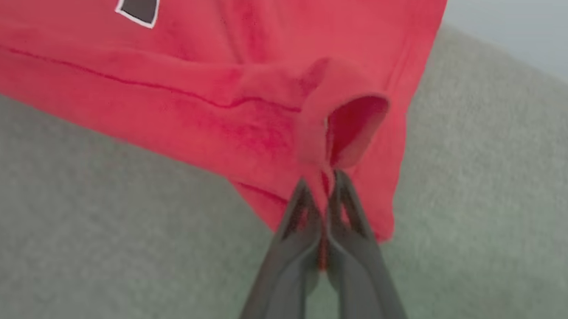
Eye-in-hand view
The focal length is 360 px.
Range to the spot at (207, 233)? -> I'd estimate 17.1 cm.
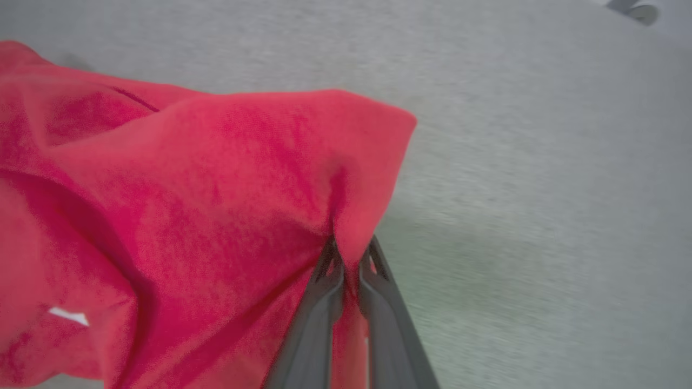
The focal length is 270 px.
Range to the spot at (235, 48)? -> I'd estimate 18.3 cm.
